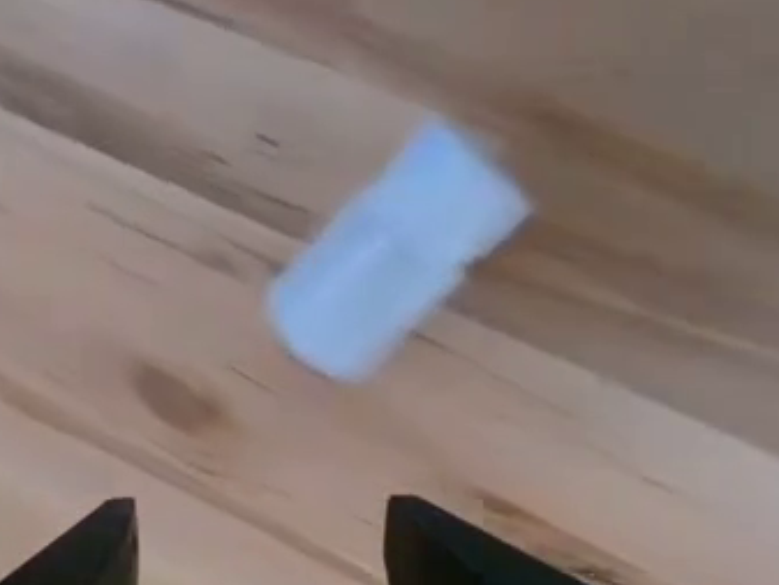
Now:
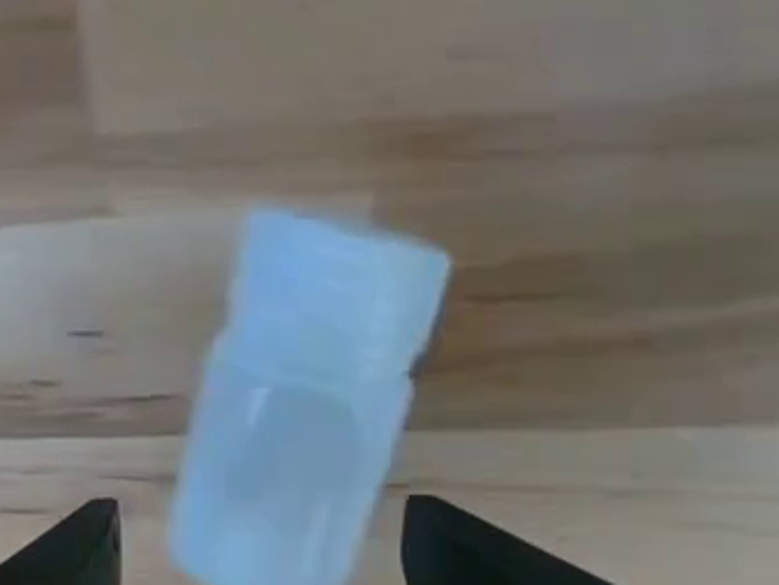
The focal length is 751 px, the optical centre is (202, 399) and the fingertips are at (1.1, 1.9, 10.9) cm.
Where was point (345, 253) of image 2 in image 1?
[472, 172]
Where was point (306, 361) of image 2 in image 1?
[413, 236]
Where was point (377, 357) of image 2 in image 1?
[457, 249]
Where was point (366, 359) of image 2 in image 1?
[450, 247]
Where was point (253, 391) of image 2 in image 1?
[374, 240]
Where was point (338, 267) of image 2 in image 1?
[464, 178]
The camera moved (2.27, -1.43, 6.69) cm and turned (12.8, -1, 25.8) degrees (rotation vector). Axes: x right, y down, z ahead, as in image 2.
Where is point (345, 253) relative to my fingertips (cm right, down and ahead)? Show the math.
In image 1: (472, 172)
Lens distortion: small
With the camera's turn undone = (472, 172) rotated by (-12.8, 1, -25.8) degrees = (387, 249)
Shift in x = 387 - 345 = 42 px
Pixels from centre = 387 - 202 = 185 px
Depth = (focal length × move right - pixels from centre × move ahead) / shift = (751 × 2.27 - 185 × 6.69) / 42 = (1704.77 - 1237.65) / 42 = 467.12 / 42 = 11.1 cm
Right of the camera = (x - centre x) × depth / focal length = (345 - 202) × 11.1 / 751 = 2.1 cm
Down from the camera = (y - centre y) × depth / focal length = (253 - 399) × 11.1 / 751 = -2.2 cm
From the fingertips = (right, down, depth) - fingertips = (2.1, -2.2, 11.1) - (1.1, 1.9, 10.9) = (1.0, -4.1, 0.2) cm
Is that point where the fingertips would close? no
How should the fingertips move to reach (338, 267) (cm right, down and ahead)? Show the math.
In image 1: (464, 178)
Lens distortion: small
With the camera's turn undone = (464, 178) rotated by (-12.8, 1, -25.8) degrees = (383, 257)
Shift in x = 383 - 338 = 45 px
Pixels from centre = 383 - 202 = 181 px
Depth = (focal length × move right - pixels from centre × move ahead) / shift = (751 × 2.27 - 181 × 6.69) / 45 = (1704.77 - 1210.89) / 45 = 493.88 / 45 = 11.0 cm
Right of the camera = (x - centre x) × depth / focal length = (338 - 202) × 11.0 / 751 = 2.0 cm
Down from the camera = (y - centre y) × depth / focal length = (267 - 399) × 11.0 / 751 = -1.9 cm
From the fingertips = (right, down, depth) - fingertips = (2.0, -1.9, 11.0) - (1.1, 1.9, 10.9) = (0.9, -3.8, 0.1) cm
Is that point where the fingertips would close? no
